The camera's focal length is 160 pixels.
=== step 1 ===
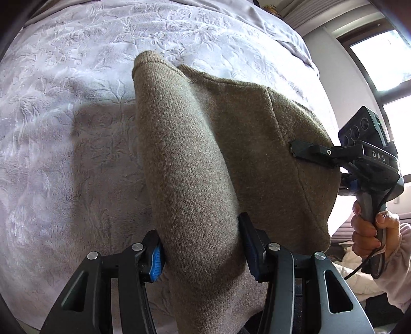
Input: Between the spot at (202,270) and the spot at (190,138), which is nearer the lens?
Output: The spot at (202,270)
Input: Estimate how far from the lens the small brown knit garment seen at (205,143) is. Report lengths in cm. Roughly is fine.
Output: 11 centimetres
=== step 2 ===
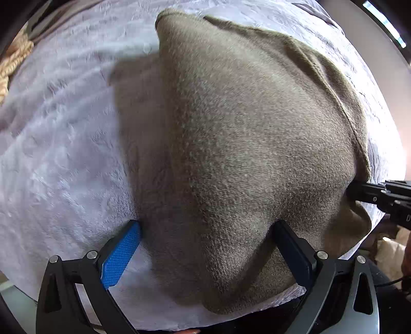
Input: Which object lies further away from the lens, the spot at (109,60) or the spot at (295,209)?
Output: The spot at (109,60)
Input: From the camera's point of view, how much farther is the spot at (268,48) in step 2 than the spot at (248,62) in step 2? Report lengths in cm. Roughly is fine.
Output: 2 centimetres
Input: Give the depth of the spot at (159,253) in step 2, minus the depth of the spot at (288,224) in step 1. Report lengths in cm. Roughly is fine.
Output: -3 centimetres
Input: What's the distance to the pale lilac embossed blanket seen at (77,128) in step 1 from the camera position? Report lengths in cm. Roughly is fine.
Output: 13 centimetres
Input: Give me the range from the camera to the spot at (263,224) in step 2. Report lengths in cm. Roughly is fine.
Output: 9 centimetres
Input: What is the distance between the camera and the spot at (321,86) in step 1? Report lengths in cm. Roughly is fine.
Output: 52 centimetres
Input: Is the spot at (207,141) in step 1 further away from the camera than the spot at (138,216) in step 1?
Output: Nope
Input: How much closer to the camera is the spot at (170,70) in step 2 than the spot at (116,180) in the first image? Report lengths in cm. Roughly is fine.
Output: 5 centimetres
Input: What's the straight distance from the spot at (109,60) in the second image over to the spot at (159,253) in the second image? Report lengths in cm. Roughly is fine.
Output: 22 centimetres
